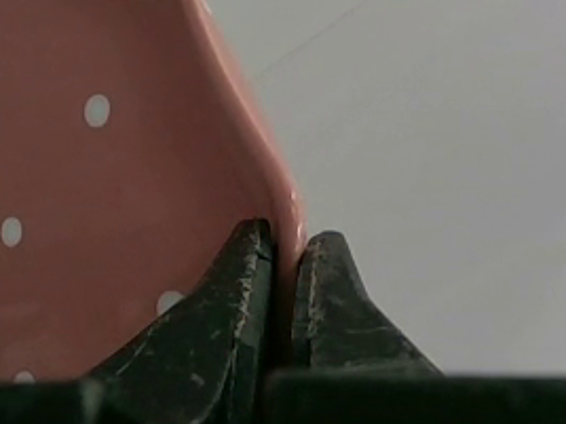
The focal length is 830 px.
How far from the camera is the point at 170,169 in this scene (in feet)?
0.57

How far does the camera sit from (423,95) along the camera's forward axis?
0.69 m

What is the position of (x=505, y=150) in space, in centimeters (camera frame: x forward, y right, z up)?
(67.7, 18.5, 5.1)

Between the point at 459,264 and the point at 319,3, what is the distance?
0.808ft

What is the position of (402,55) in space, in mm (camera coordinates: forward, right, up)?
(691, 102, 132)

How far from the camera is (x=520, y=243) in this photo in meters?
0.68

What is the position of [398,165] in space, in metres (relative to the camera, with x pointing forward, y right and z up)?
(0.702, 0.099, 0.040)

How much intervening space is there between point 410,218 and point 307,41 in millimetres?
174

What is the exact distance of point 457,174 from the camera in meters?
0.69

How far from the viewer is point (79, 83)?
185mm

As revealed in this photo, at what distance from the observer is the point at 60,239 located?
0.19 m

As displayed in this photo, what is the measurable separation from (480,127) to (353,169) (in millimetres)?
113

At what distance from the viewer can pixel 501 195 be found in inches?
26.79

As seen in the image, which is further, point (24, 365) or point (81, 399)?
point (24, 365)

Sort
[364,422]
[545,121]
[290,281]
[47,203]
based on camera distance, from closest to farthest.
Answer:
[364,422], [290,281], [47,203], [545,121]

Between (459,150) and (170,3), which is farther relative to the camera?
(459,150)

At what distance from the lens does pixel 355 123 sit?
0.71 meters

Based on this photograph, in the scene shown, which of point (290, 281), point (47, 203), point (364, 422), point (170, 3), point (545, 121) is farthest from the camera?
point (545, 121)

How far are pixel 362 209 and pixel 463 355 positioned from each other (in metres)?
0.15

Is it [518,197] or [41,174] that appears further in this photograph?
[518,197]

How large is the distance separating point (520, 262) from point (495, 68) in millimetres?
162

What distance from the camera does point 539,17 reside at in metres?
0.66

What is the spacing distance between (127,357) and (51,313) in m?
0.11
